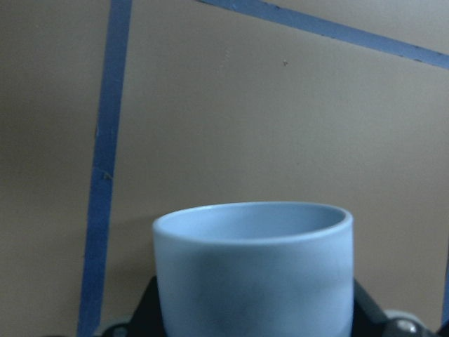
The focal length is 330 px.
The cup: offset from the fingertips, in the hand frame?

left by 0.2 in / up by 1.2 in / back by 2.0 in

